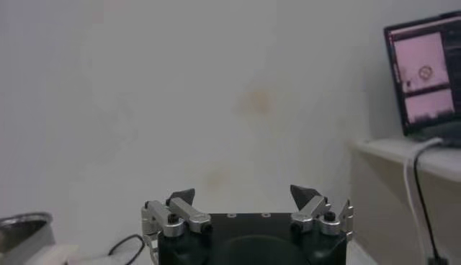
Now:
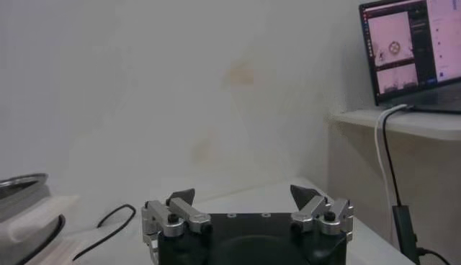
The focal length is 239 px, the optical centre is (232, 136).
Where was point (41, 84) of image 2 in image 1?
[58, 112]
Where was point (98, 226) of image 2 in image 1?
[109, 254]
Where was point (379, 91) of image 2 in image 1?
[408, 121]
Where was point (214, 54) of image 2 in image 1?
[228, 81]
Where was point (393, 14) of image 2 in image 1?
[424, 36]
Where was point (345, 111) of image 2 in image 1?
[369, 140]
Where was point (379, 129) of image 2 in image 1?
[410, 167]
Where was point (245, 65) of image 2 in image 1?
[260, 92]
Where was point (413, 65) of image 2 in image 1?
[448, 90]
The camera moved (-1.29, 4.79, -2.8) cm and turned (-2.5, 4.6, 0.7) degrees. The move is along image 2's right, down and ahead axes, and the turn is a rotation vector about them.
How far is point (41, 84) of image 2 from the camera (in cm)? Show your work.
In image 1: (58, 112)
Lens distortion: small
Without the rotation = (58, 112) rotated by (2.5, -4.6, -0.7) degrees = (25, 102)
Shift in y = 102 − 84 = 18 px
Pixels from centre = 102 − 136 = -34 px
Depth = (focal length × move down − pixels from centre × move ahead) / shift = (239 × 4.79 − (-34) × (-2.8)) / 18 = (1144.81 − 95.2) / 18 = 1049.61 / 18 = 58.3 cm
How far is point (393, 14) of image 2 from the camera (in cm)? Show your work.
In image 1: (424, 36)
Lens distortion: small
Without the rotation = (424, 36) rotated by (2.5, -4.6, -0.7) degrees = (396, 28)
Shift in y = 28 − 14 = 14 px
Pixels from centre = 28 − 136 = -108 px
Depth = (focal length × move down − pixels from centre × move ahead) / shift = (239 × 4.79 − (-108) × (-2.8)) / 14 = (1144.81 − 302.4) / 14 = 842.41 / 14 = 60.2 cm
